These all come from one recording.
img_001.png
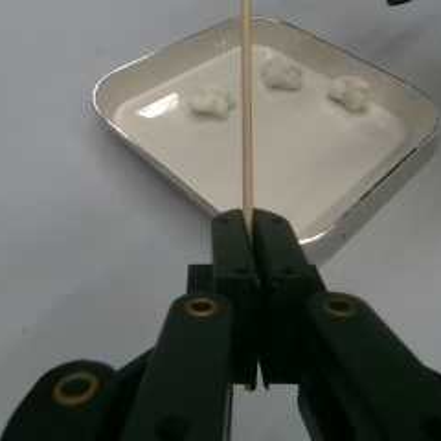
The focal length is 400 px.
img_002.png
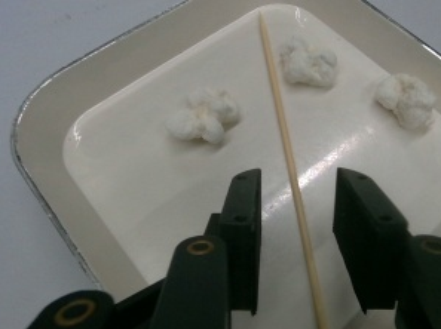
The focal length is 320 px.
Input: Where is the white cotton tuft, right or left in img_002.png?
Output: right
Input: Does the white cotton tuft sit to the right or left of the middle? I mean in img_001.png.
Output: right
